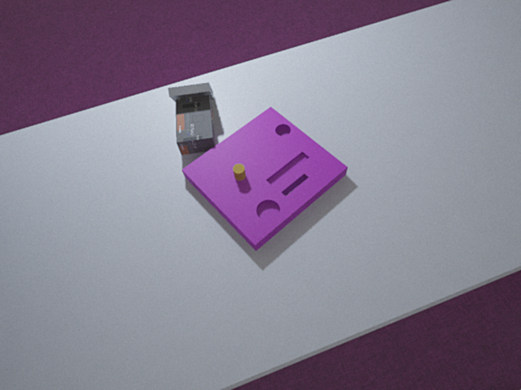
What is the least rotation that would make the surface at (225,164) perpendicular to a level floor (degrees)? 90
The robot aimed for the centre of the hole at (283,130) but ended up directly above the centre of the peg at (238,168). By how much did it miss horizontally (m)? 0.119
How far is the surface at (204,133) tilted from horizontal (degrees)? 1
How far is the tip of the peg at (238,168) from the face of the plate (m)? 0.021
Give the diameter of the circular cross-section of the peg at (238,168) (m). 0.019
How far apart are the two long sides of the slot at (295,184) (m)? 0.011
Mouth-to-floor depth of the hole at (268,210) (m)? 0.009
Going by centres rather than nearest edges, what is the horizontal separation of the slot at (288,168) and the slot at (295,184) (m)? 0.033
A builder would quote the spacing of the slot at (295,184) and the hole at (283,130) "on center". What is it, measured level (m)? 0.115
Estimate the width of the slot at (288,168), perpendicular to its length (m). 0.017
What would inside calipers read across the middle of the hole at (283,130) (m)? 0.028
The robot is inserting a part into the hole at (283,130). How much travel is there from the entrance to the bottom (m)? 0.013
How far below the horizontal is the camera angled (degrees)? 60
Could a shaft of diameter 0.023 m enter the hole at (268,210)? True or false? True.
